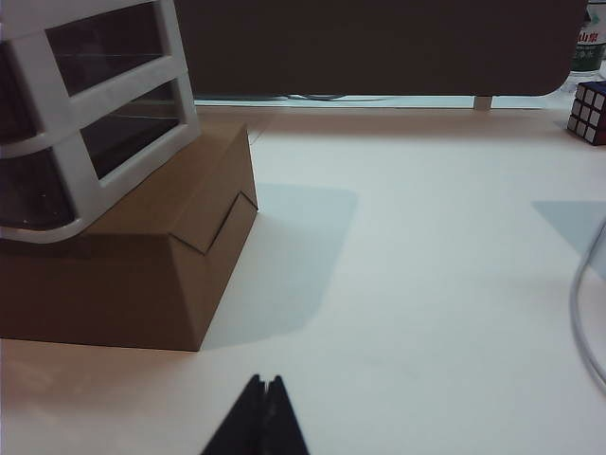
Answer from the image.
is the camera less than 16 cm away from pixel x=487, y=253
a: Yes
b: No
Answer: b
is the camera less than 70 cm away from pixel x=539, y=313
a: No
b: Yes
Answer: b
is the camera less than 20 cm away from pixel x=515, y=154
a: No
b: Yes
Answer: a
